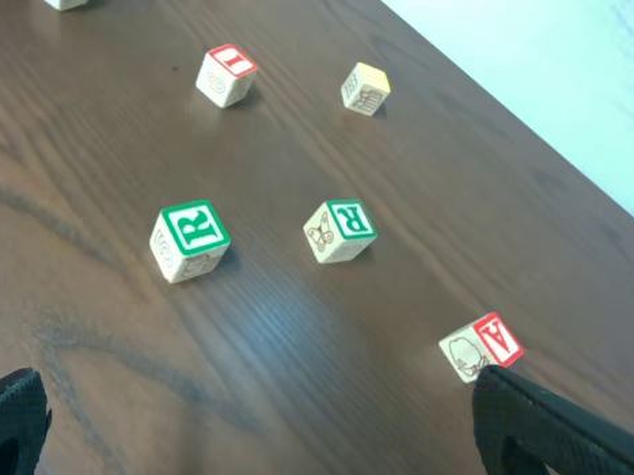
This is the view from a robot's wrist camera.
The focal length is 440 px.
**Question:** What advance is still needed to bring the fingertips level with the cube at pixel 483,346 (mm)? A rough figure will do.
**Answer:** approximately 142 millimeters

**Question:** Should you shift left or right to be lined up with the cube at pixel 483,346?
**Answer:** right

